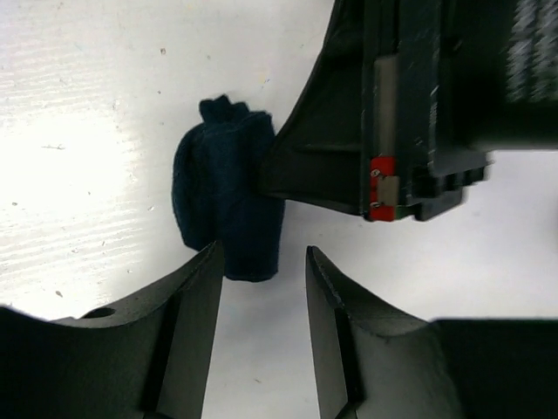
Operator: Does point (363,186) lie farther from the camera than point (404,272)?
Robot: no
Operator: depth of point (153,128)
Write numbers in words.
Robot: nineteen centimetres
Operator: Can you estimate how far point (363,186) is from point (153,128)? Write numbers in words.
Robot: thirteen centimetres
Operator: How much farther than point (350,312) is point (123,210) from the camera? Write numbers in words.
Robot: eleven centimetres
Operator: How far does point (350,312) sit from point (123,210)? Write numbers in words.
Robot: fifteen centimetres
